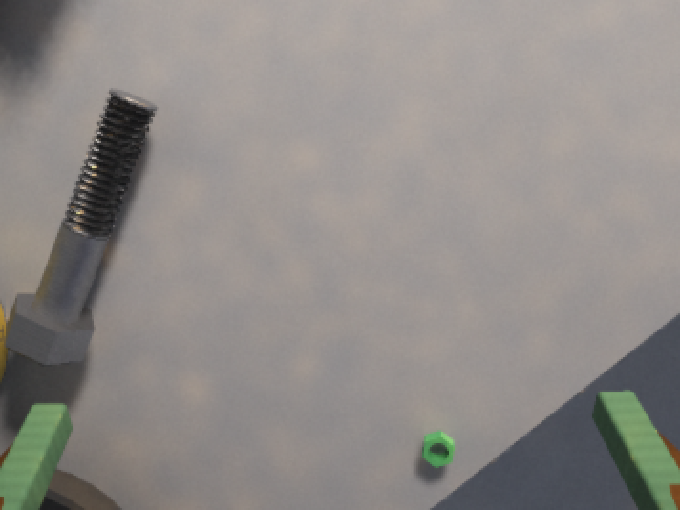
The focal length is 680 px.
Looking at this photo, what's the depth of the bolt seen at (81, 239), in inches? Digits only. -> 8.1
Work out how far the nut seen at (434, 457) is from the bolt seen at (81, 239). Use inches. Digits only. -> 5.3
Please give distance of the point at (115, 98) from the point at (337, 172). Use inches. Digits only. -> 2.8
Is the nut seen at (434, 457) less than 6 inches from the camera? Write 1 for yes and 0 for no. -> 0
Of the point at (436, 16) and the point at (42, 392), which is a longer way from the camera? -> point at (42, 392)
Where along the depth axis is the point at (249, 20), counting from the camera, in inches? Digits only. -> 8.2
